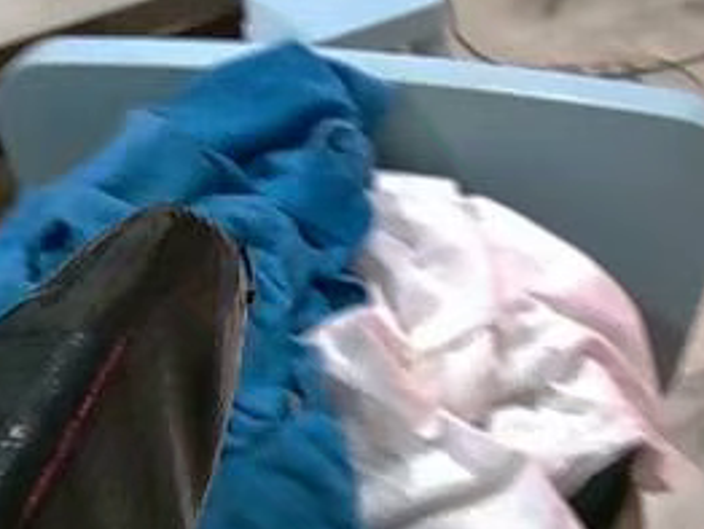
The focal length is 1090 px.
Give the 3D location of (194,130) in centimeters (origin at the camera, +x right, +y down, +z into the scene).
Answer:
(-7.0, -6.1, 51.5)

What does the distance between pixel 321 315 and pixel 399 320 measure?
30mm

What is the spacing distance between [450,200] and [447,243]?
0.04 m

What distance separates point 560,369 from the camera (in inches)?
16.21

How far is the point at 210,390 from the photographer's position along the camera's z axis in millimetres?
96

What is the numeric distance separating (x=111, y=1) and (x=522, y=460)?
2.548 feet

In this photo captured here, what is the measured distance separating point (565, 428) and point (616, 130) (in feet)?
0.56

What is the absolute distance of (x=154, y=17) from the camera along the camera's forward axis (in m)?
1.01

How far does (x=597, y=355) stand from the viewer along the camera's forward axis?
42.6 centimetres

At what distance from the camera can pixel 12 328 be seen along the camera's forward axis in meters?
0.08

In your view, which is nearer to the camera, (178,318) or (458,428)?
(178,318)

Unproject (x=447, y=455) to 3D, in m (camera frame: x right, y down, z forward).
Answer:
(0.034, 0.067, 0.385)

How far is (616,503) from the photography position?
389 mm

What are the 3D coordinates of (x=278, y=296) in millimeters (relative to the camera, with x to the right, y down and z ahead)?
(-26, 12, 417)

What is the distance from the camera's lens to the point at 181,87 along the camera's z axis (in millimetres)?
554

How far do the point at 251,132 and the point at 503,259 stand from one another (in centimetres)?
13.5

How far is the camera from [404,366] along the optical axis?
1.334 ft

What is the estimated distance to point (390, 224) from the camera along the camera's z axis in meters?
0.47

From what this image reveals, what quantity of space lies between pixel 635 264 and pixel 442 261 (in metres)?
0.14
